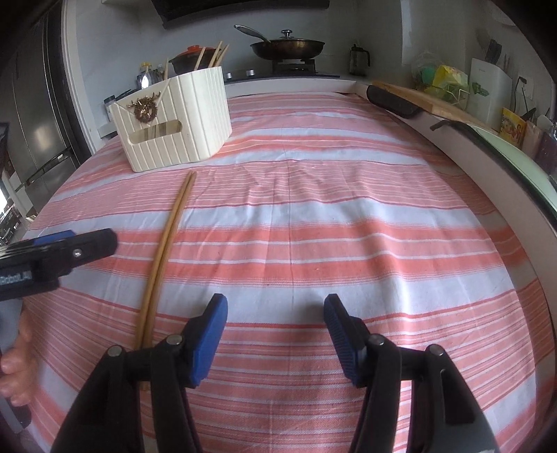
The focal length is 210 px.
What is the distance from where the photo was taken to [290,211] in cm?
17.6

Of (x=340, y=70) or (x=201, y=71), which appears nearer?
(x=201, y=71)

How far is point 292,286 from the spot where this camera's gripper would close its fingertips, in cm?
1.3

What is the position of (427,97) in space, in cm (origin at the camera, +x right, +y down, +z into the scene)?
(34.4, -32.3, 30.6)

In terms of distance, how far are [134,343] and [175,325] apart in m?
0.034

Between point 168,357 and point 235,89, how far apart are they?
0.722m

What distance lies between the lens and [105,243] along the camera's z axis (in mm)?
93

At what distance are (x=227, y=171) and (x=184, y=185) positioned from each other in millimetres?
52

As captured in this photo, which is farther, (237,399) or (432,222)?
(432,222)

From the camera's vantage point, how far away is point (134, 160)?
255 millimetres

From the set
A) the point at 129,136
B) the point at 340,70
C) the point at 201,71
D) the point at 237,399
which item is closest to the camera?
the point at 237,399

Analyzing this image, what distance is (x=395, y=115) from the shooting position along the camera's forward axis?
354 mm

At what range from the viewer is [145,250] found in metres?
0.160

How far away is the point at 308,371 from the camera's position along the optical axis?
0.094m

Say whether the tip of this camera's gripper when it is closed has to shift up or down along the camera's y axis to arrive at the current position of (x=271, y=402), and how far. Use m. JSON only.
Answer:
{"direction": "down", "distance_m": 0.044}

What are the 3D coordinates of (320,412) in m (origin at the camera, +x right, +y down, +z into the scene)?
(0.022, 0.084, 0.078)

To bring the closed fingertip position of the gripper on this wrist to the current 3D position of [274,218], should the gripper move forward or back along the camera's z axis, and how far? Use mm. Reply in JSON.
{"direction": "forward", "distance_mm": 43}

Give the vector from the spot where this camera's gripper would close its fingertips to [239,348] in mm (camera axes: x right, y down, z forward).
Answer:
(-20, 22, -23)

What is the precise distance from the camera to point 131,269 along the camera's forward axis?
0.483ft

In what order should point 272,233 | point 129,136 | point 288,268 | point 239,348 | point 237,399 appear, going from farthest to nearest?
point 129,136
point 272,233
point 288,268
point 239,348
point 237,399

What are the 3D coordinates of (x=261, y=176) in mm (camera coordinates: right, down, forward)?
(-14, -67, 218)

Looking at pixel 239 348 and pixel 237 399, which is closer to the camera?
pixel 237 399

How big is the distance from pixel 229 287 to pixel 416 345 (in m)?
0.122

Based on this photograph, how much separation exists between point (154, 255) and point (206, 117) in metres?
0.183

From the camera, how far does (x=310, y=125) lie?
311 millimetres

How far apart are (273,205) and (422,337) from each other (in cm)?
15.2

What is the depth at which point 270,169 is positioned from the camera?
228 millimetres
